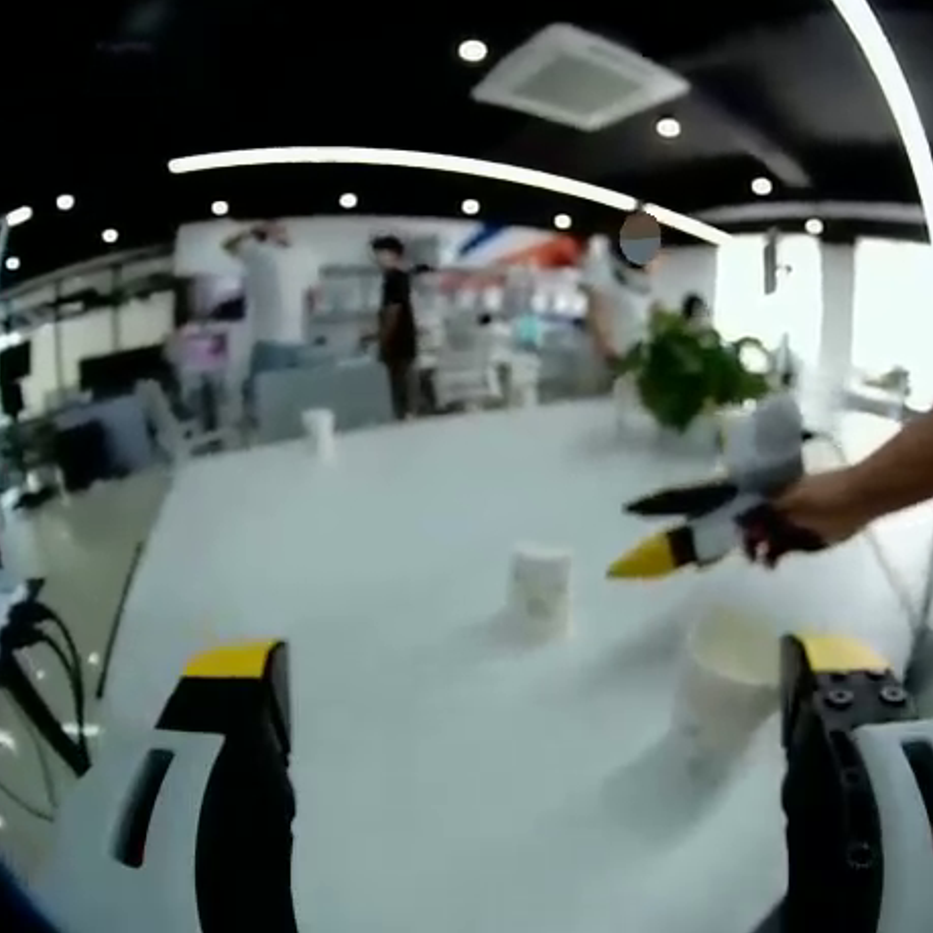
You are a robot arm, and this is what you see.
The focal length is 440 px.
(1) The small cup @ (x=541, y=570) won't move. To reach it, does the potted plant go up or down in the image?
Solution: down
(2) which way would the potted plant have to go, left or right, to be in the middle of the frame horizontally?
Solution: left
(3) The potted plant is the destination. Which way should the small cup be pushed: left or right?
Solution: right
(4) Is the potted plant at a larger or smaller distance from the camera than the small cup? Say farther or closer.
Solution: farther
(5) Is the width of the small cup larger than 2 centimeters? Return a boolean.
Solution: True
